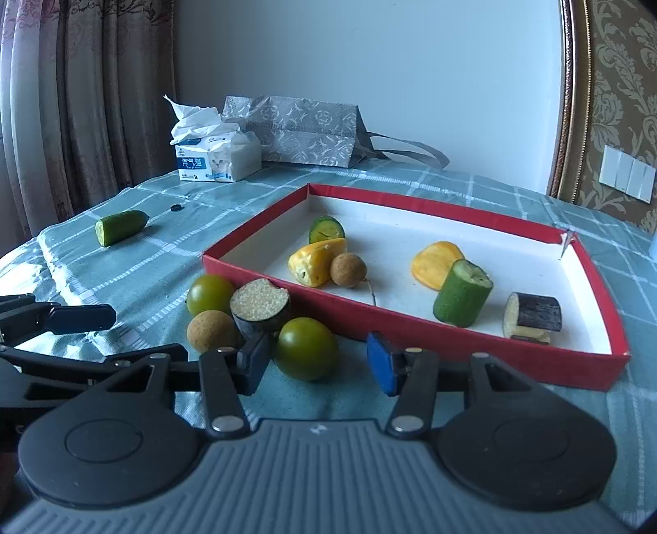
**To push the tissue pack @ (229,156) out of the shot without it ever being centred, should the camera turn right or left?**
right

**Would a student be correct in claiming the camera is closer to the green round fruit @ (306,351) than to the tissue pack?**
yes

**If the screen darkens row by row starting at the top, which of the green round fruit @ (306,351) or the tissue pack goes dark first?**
the tissue pack

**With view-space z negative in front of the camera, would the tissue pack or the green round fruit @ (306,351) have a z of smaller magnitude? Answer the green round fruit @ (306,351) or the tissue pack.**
the green round fruit

